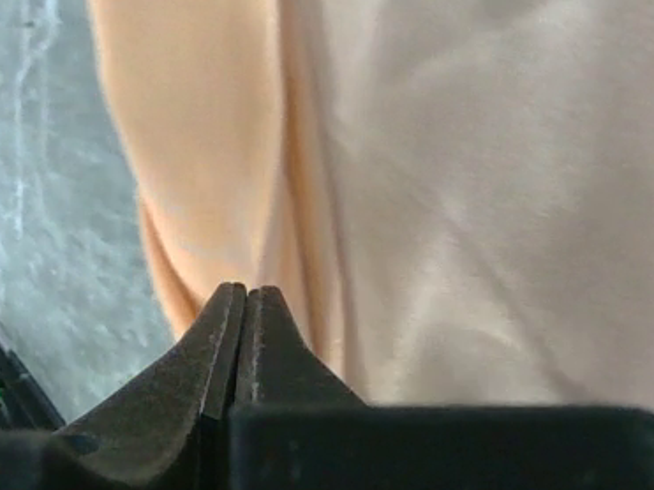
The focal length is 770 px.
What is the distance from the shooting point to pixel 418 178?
164 millimetres

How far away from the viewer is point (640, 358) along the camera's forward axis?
0.449ft

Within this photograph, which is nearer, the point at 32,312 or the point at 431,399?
the point at 431,399

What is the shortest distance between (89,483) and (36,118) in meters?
0.34

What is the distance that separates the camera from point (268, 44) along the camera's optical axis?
0.591ft

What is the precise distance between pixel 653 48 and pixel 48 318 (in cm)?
37.7

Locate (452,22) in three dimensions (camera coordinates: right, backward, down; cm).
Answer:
(2.4, -14.5, -4.3)

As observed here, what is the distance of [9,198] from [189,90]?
25.9 centimetres

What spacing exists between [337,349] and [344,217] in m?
0.04

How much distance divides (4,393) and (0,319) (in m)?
0.05

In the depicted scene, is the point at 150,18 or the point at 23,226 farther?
the point at 23,226

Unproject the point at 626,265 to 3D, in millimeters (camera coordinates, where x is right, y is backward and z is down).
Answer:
(51, -133, 3)

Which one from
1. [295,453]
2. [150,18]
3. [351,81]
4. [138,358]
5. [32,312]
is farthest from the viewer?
[32,312]

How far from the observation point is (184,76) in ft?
0.65

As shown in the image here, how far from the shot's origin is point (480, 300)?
0.16 meters

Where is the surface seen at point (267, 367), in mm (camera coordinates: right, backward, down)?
(-8, -99, 16)

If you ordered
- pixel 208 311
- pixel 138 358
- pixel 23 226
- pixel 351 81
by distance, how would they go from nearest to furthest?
pixel 208 311
pixel 351 81
pixel 138 358
pixel 23 226

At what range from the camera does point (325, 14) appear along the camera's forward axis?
6.70 inches

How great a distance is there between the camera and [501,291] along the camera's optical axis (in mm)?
156

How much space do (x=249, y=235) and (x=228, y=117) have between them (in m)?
0.03

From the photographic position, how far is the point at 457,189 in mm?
157

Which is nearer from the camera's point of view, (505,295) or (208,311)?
(208,311)

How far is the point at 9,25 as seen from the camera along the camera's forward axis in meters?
0.34
